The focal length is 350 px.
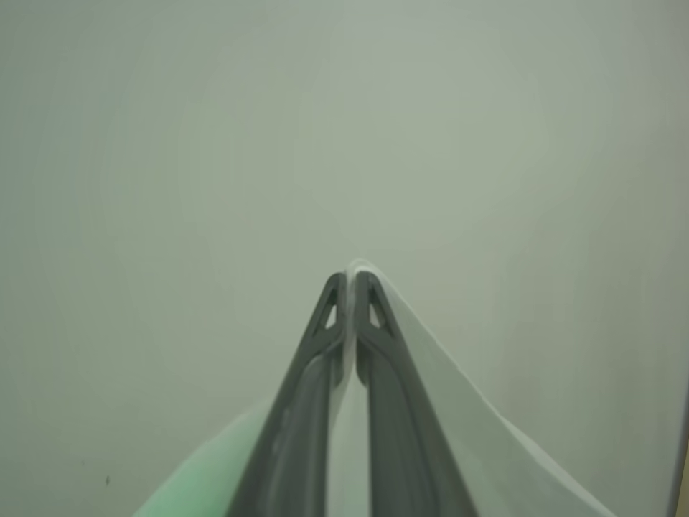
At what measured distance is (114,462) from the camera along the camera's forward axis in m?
0.354

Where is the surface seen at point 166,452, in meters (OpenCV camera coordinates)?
(-0.207, 0.225, 0.385)

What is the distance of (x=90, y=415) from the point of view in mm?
349

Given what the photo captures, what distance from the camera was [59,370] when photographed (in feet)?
1.118

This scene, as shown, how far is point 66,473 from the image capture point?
1.088 feet

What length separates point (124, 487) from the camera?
14.00 inches

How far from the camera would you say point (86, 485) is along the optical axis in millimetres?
339

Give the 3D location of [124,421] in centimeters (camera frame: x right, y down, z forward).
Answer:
(-24.2, 17.9, 36.5)

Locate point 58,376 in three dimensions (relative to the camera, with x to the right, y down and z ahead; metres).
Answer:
(-0.293, 0.121, 0.339)

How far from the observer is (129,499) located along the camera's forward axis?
0.356m

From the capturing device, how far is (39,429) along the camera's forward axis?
12.81 inches

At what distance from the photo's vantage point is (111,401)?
14.23 inches
